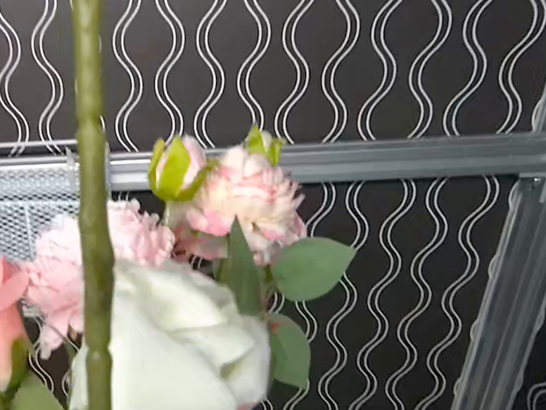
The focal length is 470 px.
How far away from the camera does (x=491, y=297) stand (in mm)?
657

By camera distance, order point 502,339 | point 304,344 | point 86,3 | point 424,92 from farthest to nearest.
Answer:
point 502,339, point 424,92, point 304,344, point 86,3

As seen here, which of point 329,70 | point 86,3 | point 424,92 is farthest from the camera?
point 424,92

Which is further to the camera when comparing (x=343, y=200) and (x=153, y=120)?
(x=343, y=200)

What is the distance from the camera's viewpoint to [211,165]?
256 mm

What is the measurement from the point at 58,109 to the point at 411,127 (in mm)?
362

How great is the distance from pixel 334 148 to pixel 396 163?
0.195 feet

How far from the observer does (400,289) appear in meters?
0.634

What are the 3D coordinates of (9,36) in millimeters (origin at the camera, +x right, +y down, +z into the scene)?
(-252, -158, 411)

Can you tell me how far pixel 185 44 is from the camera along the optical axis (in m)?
0.464

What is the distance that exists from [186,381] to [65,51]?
416 mm

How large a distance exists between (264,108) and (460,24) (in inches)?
7.36

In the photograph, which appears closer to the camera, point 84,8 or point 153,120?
point 84,8

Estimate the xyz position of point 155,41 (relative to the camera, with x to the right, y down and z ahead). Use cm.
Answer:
(-11.4, -15.1, 45.4)

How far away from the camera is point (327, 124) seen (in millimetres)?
534

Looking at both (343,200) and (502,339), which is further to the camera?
(502,339)

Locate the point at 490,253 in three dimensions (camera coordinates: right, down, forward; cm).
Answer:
(22.2, 5.1, 64.2)

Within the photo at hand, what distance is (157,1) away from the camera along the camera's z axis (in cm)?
44.3

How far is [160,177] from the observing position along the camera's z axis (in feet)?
0.735

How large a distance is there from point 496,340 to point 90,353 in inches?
25.81

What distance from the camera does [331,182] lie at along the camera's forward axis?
1.840 feet

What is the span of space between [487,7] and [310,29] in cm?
15.8

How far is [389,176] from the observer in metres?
0.531
